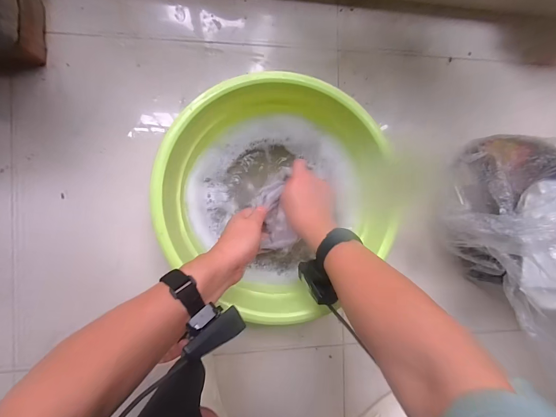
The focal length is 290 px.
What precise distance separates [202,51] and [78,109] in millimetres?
248

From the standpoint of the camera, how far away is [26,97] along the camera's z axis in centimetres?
49.3

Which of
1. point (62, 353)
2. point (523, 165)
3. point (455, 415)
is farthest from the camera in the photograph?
point (523, 165)

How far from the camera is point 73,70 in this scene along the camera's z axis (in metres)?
0.50

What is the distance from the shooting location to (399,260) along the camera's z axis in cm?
59.9

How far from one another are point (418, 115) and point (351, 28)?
221 millimetres

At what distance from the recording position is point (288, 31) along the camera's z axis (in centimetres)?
56.1

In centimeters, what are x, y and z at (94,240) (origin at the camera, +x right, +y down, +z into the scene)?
(-33.7, 5.8, 52.8)

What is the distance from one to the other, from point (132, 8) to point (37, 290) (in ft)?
1.72

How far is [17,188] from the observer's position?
1.614 ft

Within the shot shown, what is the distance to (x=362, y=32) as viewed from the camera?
0.58m

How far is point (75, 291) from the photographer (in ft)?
1.70

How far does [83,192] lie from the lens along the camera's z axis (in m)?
0.52

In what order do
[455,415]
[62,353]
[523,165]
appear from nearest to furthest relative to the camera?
[455,415]
[62,353]
[523,165]

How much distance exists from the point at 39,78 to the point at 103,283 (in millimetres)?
374

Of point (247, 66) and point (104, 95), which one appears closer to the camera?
point (104, 95)

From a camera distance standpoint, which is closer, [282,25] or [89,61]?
[89,61]

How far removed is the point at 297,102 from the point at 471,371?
0.43 meters

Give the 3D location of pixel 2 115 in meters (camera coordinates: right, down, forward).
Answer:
(-0.473, -0.159, 0.493)

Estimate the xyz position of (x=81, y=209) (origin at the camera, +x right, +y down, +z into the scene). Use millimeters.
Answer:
(-358, 1, 520)

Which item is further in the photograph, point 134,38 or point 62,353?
point 134,38

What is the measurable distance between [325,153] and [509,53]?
1.578 feet

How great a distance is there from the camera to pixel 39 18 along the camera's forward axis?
47.9cm
